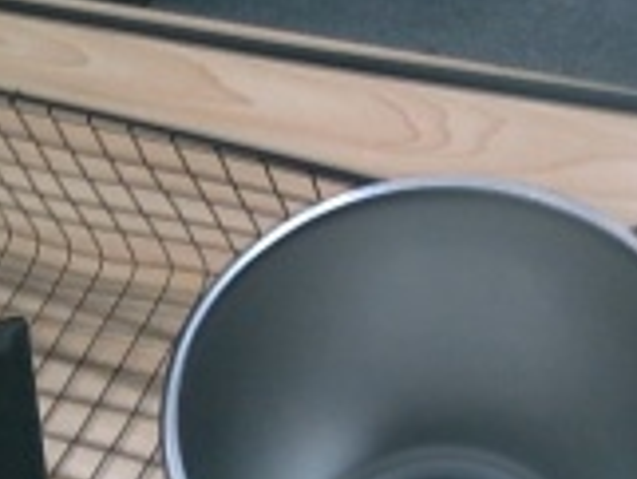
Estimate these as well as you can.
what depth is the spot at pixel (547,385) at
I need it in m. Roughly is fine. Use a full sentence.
Relative to the camera, the spot at pixel (547,385) sits at a depth of 0.18 m.
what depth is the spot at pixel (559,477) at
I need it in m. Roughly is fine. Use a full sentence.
Relative to the camera, the spot at pixel (559,477) sits at a depth of 0.20 m.
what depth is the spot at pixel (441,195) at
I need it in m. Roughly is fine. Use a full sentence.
Relative to the camera, the spot at pixel (441,195) sits at a depth of 0.16 m.
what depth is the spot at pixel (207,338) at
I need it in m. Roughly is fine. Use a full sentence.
Relative to the camera, the spot at pixel (207,338) sits at a depth of 0.15 m.
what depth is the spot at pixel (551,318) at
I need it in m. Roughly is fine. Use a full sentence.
Relative to the camera, the spot at pixel (551,318) sits at a depth of 0.17 m.
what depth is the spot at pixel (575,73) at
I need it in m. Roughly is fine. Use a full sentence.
Relative to the camera, the spot at pixel (575,73) sits at a depth of 1.32 m.
